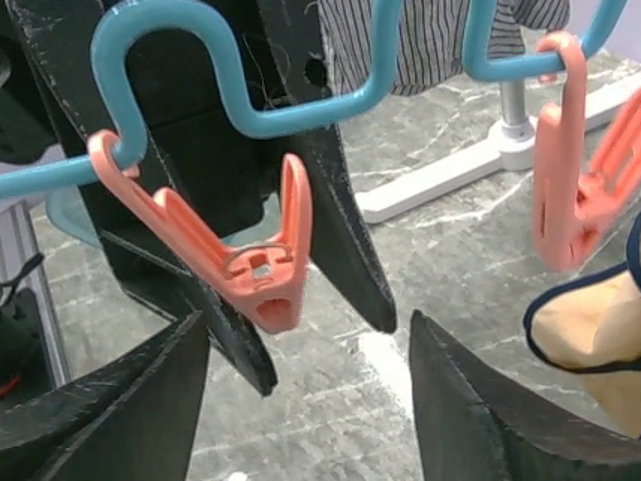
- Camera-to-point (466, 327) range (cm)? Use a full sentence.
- The camera is separated from point (466, 327) by 51.4cm.
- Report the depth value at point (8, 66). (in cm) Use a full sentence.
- The picture puts point (8, 66) at a depth of 25.4cm.
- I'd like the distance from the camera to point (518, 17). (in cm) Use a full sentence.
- From the viewpoint of this photo, point (518, 17) is 45.7cm away.
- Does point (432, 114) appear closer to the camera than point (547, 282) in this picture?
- no
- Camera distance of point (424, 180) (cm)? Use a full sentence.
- The camera is separated from point (424, 180) by 61.6cm.
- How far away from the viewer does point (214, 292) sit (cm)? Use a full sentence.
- In camera coordinates, point (214, 292) has a depth of 16.5cm.
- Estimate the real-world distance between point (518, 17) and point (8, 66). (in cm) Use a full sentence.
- As the crow flies, point (518, 17) to point (8, 66) is 36.6cm.
